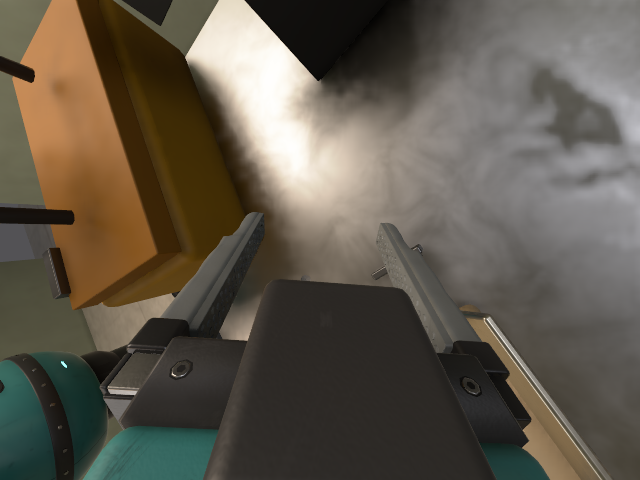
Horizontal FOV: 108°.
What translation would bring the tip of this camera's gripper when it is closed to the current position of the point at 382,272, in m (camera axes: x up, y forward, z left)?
(-0.041, 0.068, -0.062)

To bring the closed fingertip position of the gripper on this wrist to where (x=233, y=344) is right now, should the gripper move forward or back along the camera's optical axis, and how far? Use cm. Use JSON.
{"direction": "back", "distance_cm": 10.9}

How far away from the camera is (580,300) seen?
0.666 feet

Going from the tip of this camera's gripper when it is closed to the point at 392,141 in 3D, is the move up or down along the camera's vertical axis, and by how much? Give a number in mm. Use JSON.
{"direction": "up", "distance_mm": 101}

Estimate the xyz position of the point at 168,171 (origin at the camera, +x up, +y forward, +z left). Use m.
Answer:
(0.075, 0.258, 0.167)

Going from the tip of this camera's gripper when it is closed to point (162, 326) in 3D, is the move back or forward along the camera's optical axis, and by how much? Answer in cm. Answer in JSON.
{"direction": "back", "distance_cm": 9.7}

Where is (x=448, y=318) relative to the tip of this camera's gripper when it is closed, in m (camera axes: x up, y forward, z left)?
(-0.038, -0.081, -0.047)

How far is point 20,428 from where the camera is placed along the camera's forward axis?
292mm

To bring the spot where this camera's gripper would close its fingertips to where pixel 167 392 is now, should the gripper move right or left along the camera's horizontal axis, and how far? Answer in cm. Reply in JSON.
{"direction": "left", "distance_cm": 3.3}

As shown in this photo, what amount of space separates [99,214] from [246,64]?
0.276m

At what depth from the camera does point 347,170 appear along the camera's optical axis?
285mm

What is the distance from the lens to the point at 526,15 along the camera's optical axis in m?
0.206

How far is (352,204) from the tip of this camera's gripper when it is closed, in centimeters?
12.7

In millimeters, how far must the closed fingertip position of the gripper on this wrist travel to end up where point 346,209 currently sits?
128

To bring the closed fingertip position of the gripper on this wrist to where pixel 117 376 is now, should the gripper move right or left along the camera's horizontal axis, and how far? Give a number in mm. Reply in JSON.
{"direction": "left", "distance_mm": 52}

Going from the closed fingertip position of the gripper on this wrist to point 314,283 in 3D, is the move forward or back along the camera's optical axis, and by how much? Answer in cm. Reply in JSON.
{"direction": "back", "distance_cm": 11.8}

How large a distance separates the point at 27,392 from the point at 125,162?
35.8 cm

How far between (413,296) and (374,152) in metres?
0.209

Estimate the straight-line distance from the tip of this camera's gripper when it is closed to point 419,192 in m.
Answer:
0.142

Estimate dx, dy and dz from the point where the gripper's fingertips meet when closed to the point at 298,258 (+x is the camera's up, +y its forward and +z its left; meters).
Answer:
(-0.034, 0.154, 0.031)
